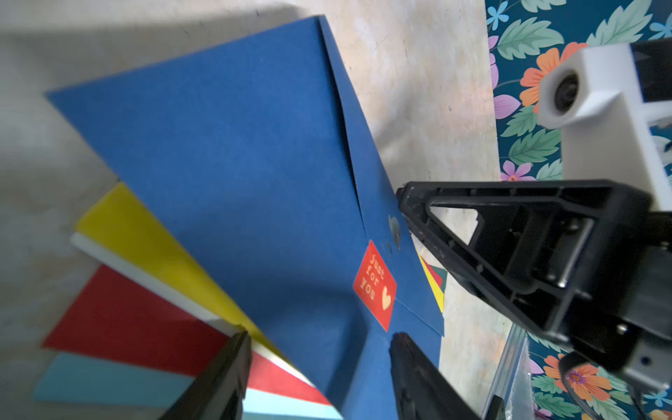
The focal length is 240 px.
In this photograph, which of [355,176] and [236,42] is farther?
[355,176]

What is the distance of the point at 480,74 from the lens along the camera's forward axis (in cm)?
31.8

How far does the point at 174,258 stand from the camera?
7.8cm

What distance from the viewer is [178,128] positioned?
0.072 m

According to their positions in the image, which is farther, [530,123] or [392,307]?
[530,123]

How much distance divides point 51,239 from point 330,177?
95 mm

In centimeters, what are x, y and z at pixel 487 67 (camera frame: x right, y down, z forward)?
(23.3, -19.4, 33.7)

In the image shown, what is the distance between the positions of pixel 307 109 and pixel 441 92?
19.5 cm

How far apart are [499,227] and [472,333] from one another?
0.739 ft

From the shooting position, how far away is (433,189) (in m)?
0.115

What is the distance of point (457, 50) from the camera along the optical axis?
0.267m

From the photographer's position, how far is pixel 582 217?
9.0cm

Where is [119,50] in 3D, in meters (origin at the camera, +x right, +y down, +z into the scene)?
(-0.064, -0.047, 0.072)

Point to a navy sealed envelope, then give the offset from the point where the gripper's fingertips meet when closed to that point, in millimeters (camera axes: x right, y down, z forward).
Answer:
(237, 145), offset (-31, -72, -13)

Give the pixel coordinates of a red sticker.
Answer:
[373, 284]

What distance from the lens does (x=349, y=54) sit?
0.142 meters

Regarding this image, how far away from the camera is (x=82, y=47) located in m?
0.068

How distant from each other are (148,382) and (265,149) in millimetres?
84

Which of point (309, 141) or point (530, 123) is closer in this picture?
point (309, 141)
